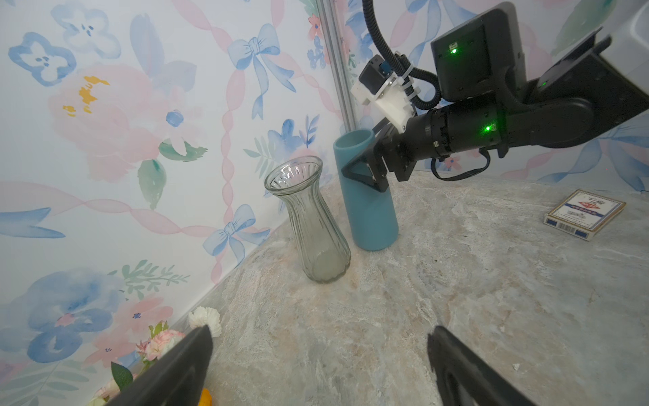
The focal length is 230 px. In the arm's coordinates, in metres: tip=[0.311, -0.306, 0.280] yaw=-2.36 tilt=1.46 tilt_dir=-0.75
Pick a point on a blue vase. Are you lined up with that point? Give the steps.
Blue vase: at (372, 217)
Spot straight below the gripper: below the picture
Gap right in the picture ≈ 0.051 m
Gap up in the picture ≈ 0.296 m
Picture right, in the arm's axes = (cos(yaw), sin(yaw)) = (cos(-2.36), sin(-2.36)) = (-0.710, -0.704)
Picture up, in the arm's axes = (-sin(yaw), cos(yaw)) = (0.704, -0.710)
Move = gap right × picture right + gap up × picture up = 0.051 × (-0.710, -0.704) + 0.296 × (0.704, -0.710) = (0.172, -0.246) m
Target = tip + move = (0.311, -0.306) + (0.172, -0.246) = (0.483, -0.552) m
Length of the move = √(0.172² + (-0.246)²) = 0.300 m
Lined up (within 0.02 m)? 0.300 ≥ 0.02, so no
